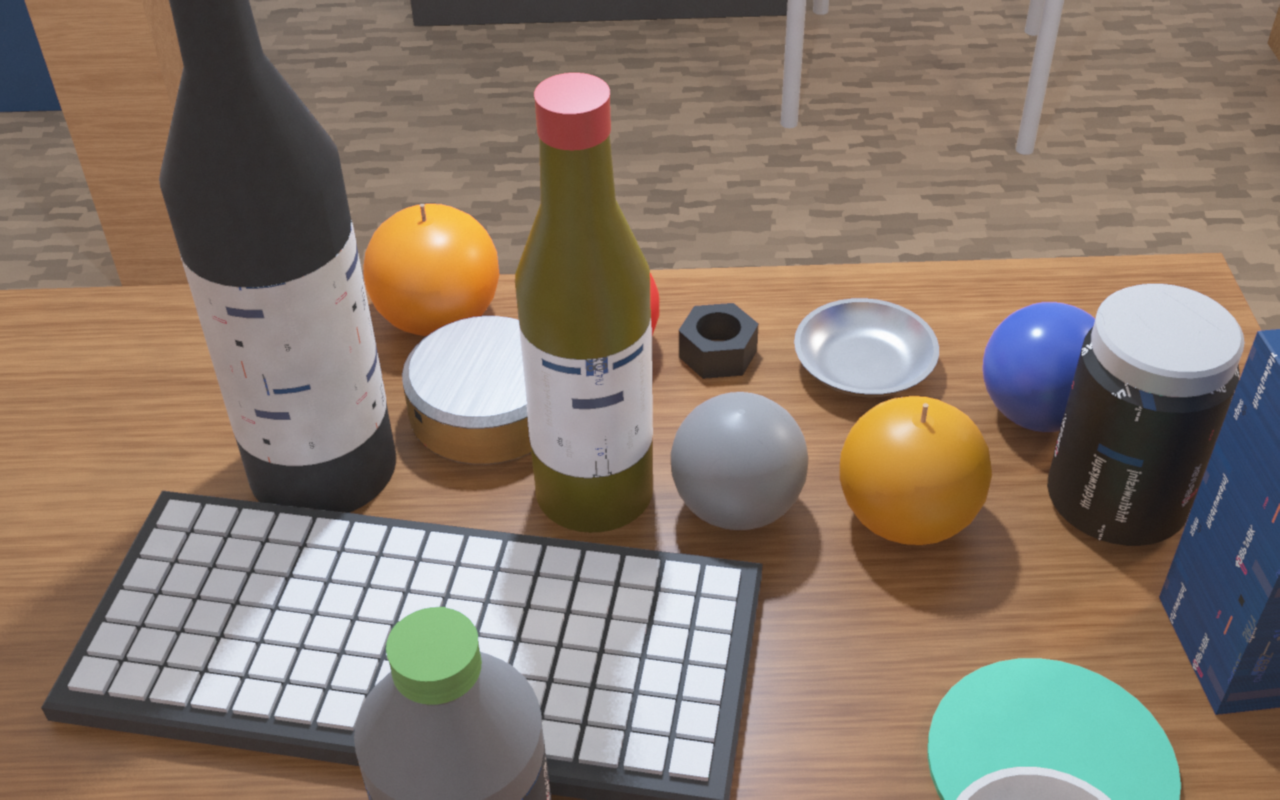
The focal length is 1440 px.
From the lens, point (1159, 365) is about 623 millimetres away.
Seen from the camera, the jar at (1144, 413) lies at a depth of 635 millimetres.
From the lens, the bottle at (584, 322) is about 617 millimetres away.
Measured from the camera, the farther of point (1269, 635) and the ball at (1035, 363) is the ball at (1035, 363).
